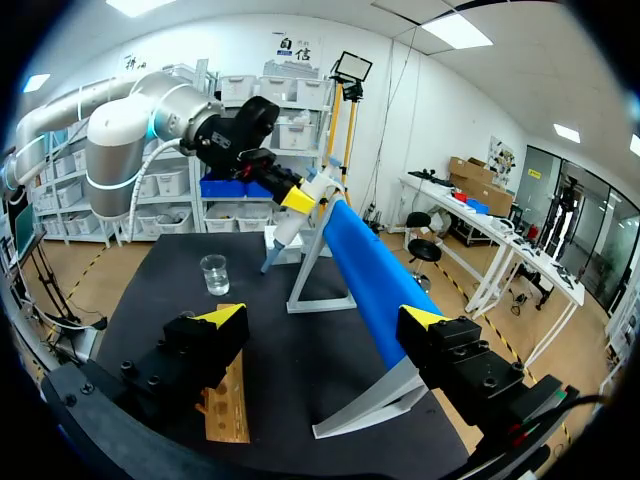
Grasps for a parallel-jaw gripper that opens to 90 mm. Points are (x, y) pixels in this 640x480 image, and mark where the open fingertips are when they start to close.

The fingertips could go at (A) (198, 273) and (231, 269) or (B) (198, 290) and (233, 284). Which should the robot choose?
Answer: A

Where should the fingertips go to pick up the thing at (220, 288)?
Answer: [[198, 275], [231, 268]]

